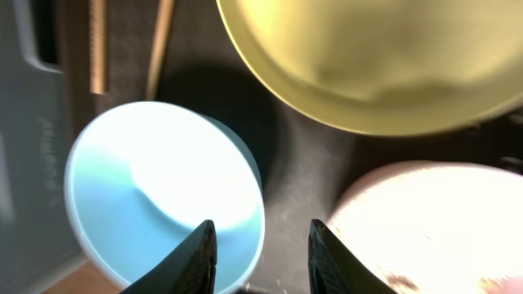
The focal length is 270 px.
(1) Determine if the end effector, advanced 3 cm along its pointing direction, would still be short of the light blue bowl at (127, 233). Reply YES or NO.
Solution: YES
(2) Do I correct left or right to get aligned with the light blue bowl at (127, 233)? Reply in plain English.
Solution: Measured against the claw, the light blue bowl at (127, 233) lies left.
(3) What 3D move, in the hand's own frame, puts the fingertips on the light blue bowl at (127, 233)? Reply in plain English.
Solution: Using the gripper's own axes, the move from the fingertips to the light blue bowl at (127, 233) is 9.1 cm left, 6.0 cm down and 6.8 cm forward.
